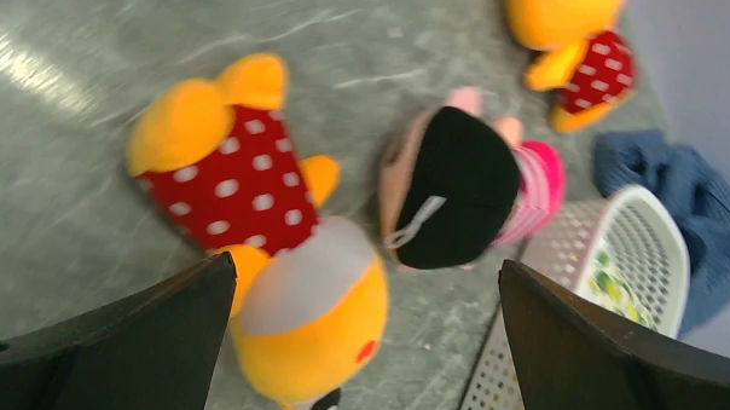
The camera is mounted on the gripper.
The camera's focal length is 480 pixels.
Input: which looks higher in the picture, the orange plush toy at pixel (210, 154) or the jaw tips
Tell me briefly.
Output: In the picture, the orange plush toy at pixel (210, 154) appears higher than the jaw tips.
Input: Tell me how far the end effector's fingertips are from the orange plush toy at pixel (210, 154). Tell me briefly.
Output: Looks like 10.4 centimeters.
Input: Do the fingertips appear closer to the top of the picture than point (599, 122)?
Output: No.
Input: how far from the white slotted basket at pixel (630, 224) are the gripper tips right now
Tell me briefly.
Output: About 44.1 centimeters.
